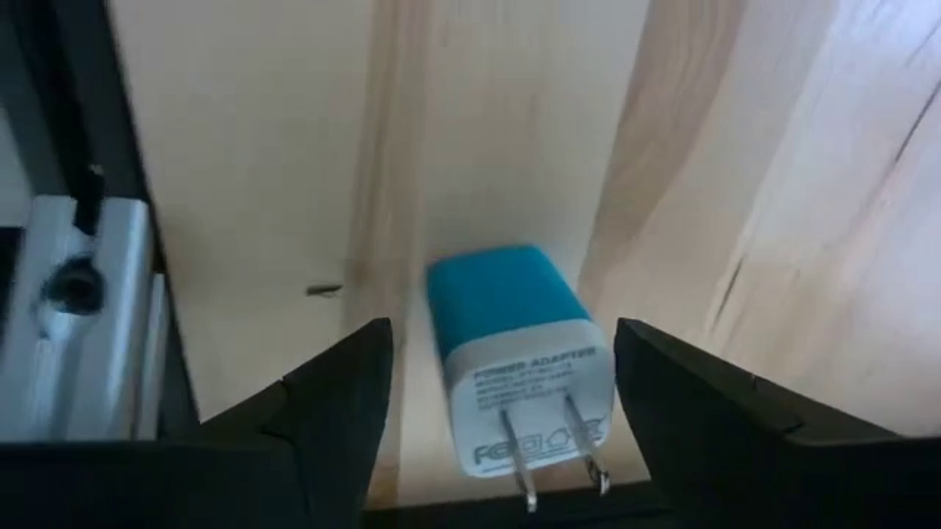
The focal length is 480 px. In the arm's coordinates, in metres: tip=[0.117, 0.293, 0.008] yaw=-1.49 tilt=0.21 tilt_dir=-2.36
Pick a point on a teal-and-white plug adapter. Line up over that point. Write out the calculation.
Teal-and-white plug adapter: pixel (518, 357)
Going straight down, the gripper lands at: (513, 345)
Gap right in the image ≈ -0.004 m
Gap up in the image ≈ 0.013 m (as if seen from straight overhead; perspective puts the point's pixel below the landing spot)
Image right, in the arm's axes = (cos(yaw), sin(yaw)) = (cos(-1.49), sin(-1.49)) = (0.081, -0.997)
Image up, in the arm's axes = (-sin(yaw), cos(yaw)) = (0.997, 0.081)
Move = gap right × image right + gap up × image up = -0.004 × (0.081, -0.997) + 0.013 × (0.997, 0.081) = (0.013, 0.005) m
Goal = tip + move = (0.117, 0.293) + (0.013, 0.005) = (0.130, 0.298) m
Length of the move = √(0.013² + 0.005²) = 0.014 m
Lined up before the move (within 0.02 m)? 0.014 < 0.02, so yes
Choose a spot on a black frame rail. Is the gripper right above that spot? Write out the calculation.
Black frame rail: pixel (108, 103)
Going straight down, the gripper lands at: (513, 345)
Gap right in the image ≈ -0.073 m
Gap up in the image ≈ 0.053 m
Image right, in the arm's axes = (cos(yaw), sin(yaw)) = (cos(-1.49), sin(-1.49)) = (0.081, -0.997)
Image up, in the arm's axes = (-sin(yaw), cos(yaw)) = (0.997, 0.081)
Move = gap right × image right + gap up × image up = -0.073 × (0.081, -0.997) + 0.053 × (0.997, 0.081) = (0.047, 0.077) m
Goal = tip + move = (0.117, 0.293) + (0.047, 0.077) = (0.164, 0.370) m
Length of the move = √(0.047² + 0.077²) = 0.090 m
Lined up (within 0.02 m)? 0.090 ≥ 0.02, so no
